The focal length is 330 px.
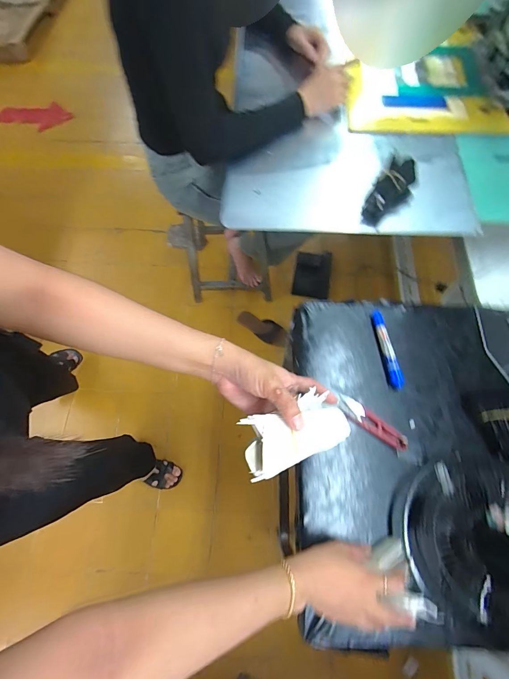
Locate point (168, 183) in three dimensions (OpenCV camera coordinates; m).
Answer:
(-0.230, -0.417, 0.884)

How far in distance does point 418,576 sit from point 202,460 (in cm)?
91.5

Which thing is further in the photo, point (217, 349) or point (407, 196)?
point (407, 196)

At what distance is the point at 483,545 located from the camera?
0.429 m

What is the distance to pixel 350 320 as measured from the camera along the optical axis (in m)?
0.593

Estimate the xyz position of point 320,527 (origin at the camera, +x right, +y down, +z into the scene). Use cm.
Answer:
(9.7, 27.4, 48.2)

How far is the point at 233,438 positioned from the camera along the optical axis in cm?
125.8

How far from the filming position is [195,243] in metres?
1.563

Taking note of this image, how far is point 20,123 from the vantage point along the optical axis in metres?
1.770

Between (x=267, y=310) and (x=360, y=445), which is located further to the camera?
(x=267, y=310)

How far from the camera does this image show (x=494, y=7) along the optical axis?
751 mm

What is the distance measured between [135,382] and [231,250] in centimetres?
64.8

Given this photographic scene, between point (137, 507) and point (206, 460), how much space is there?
27.4 cm

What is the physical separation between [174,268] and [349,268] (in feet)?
2.547

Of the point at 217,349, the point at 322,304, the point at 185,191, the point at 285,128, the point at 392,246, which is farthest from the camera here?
the point at 392,246

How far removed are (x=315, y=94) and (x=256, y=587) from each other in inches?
33.65

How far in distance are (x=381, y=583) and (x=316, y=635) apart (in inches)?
4.77

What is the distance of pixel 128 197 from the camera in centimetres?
167.1

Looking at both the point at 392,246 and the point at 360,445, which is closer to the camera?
the point at 360,445

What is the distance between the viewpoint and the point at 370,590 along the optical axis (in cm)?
38.8

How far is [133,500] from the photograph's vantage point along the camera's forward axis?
115.6cm

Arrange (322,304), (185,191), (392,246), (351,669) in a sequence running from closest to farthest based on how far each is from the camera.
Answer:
(322,304), (185,191), (351,669), (392,246)

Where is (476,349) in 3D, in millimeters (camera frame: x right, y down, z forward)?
(387, 17, 577)
